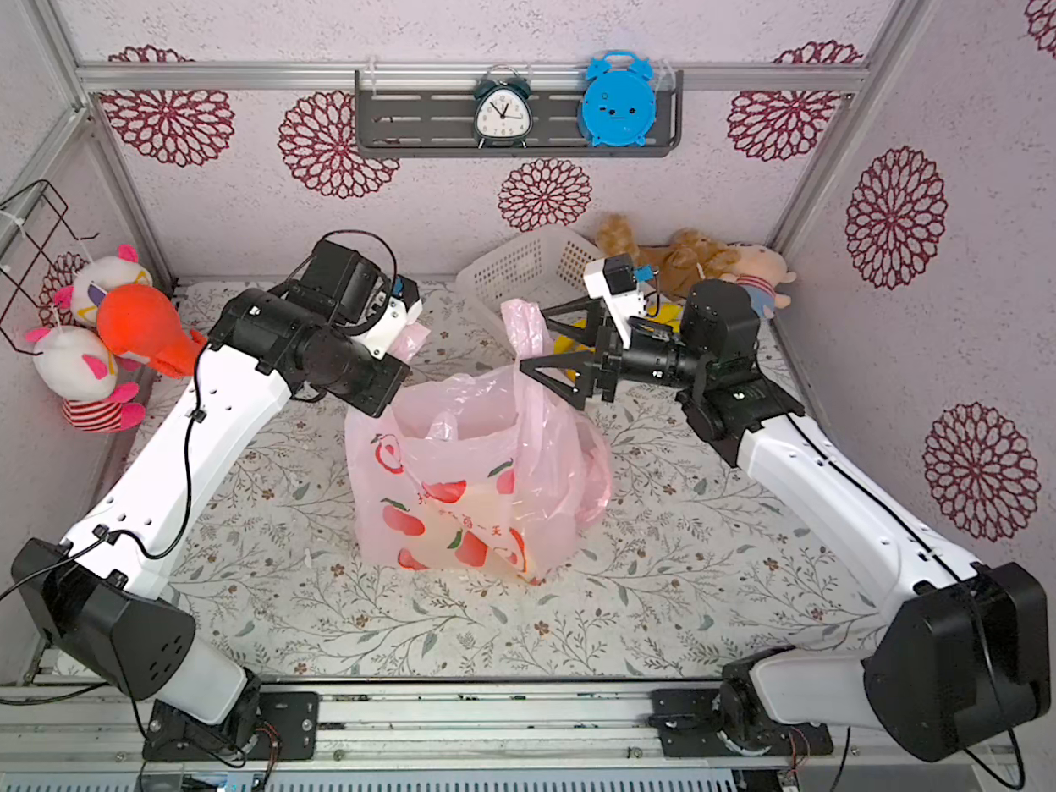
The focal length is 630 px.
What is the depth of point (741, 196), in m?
1.146
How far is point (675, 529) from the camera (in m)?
0.918
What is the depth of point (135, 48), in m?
0.932
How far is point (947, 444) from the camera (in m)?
0.844
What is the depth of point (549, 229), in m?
1.188
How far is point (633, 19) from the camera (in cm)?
90.3
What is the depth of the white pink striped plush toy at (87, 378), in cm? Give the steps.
True size ≈ 9.1 cm
Edge pixels: (59, 397), (115, 359)
Apparent size = √((115 − 59)² + (397 − 359)²) = 68 px
Distance = focal length × true size / apparent size = 630 × 9.1 / 68 = 84.3 cm
